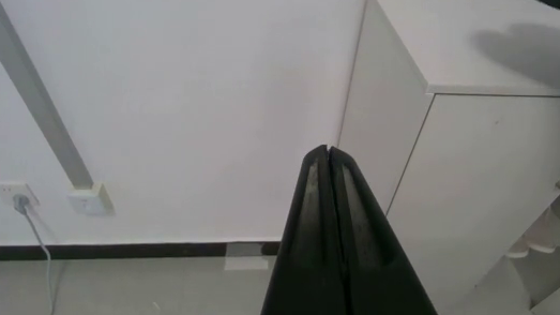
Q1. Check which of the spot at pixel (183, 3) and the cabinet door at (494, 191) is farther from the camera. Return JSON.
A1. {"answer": "spot at pixel (183, 3)"}

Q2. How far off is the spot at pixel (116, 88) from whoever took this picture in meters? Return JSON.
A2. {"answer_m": 0.703}

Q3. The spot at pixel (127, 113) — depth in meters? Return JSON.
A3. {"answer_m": 0.744}

